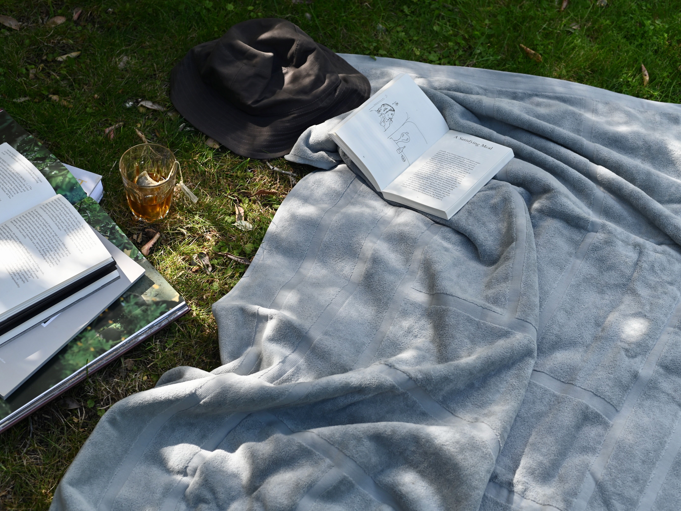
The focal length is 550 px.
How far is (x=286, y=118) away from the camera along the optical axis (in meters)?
2.59

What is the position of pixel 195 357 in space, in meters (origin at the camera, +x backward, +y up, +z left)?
(-2.03, -0.38, 0.54)

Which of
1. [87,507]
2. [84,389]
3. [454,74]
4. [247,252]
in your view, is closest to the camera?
[87,507]

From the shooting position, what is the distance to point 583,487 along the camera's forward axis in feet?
5.30

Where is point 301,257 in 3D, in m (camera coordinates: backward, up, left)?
(-2.20, -0.01, 0.16)

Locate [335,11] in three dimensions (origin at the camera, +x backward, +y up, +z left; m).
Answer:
(-3.09, 1.38, 0.03)

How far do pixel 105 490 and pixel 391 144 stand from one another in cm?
172

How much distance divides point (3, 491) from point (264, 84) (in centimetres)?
192

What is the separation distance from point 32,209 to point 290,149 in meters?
1.12

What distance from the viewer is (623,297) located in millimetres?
2019

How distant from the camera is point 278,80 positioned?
264cm

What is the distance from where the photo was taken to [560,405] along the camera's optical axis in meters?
1.75

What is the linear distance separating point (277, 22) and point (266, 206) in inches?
38.3

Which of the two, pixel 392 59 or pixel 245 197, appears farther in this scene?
pixel 392 59

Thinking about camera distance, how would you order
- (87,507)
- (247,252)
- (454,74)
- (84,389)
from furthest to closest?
1. (454,74)
2. (247,252)
3. (84,389)
4. (87,507)

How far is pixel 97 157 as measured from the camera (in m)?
2.47

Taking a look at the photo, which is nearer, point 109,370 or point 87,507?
point 87,507

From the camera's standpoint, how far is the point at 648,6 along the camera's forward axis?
10.7ft

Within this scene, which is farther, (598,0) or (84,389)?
(598,0)

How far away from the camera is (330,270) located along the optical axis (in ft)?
7.04

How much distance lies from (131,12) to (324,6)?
1.05 metres

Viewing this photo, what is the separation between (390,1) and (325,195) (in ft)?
5.01

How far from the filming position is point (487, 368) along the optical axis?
1.74 m
